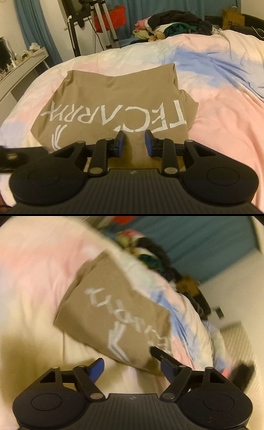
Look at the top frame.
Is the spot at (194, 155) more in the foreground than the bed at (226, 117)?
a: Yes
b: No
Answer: a
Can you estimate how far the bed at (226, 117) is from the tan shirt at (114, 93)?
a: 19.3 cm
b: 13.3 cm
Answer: a
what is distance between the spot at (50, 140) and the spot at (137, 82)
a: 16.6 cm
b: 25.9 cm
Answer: a
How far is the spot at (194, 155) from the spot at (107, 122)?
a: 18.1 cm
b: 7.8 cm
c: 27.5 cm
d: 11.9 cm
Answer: d
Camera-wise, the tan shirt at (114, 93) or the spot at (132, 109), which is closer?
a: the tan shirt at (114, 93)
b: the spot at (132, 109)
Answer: b
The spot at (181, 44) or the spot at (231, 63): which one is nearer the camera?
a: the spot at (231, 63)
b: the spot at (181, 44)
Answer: a
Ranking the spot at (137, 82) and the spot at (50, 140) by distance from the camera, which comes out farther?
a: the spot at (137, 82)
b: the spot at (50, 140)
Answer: a
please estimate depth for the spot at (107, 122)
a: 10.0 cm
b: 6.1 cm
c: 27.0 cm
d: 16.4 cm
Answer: d
